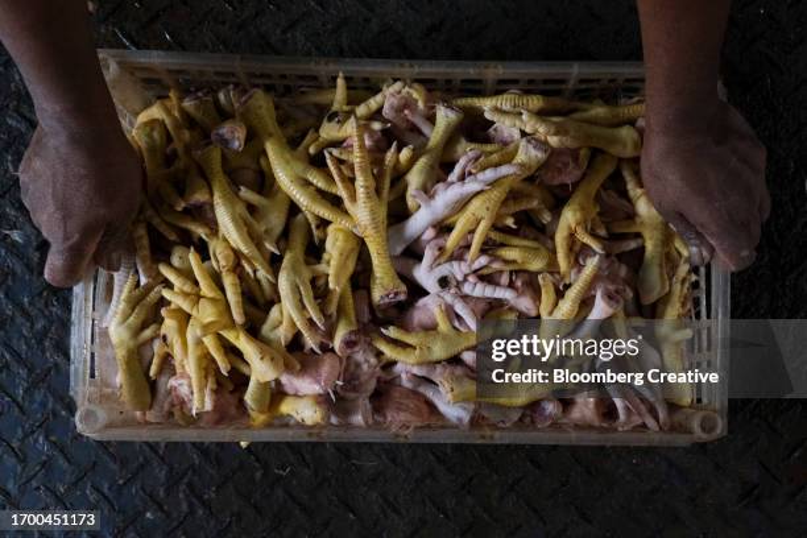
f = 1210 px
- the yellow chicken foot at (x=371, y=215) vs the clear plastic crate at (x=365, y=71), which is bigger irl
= clear plastic crate
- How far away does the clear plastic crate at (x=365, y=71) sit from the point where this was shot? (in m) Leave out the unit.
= 1.098
